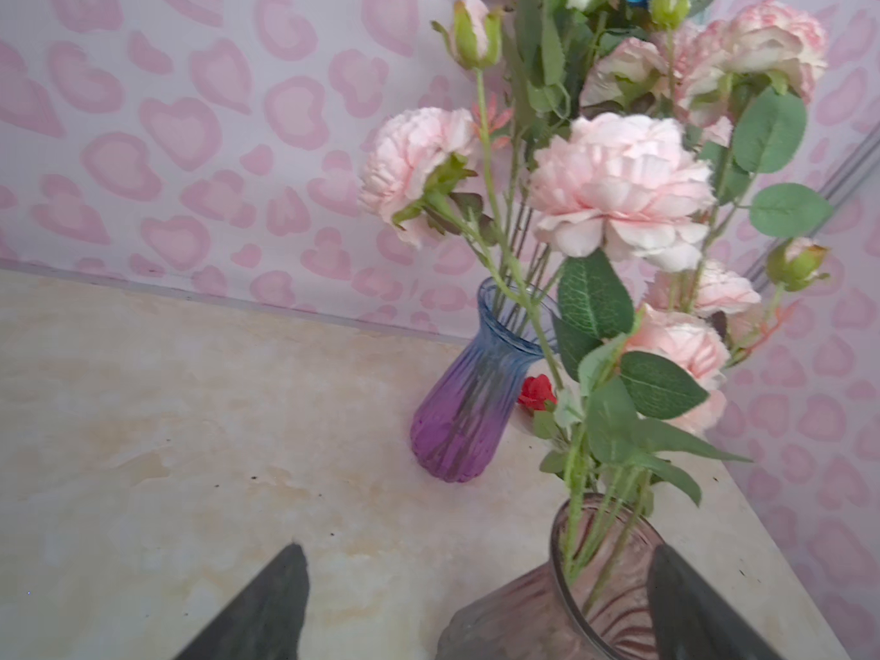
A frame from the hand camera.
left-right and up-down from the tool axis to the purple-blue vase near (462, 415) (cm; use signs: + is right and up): [-0.8, -20.9]
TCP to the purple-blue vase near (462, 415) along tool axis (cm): 31.9
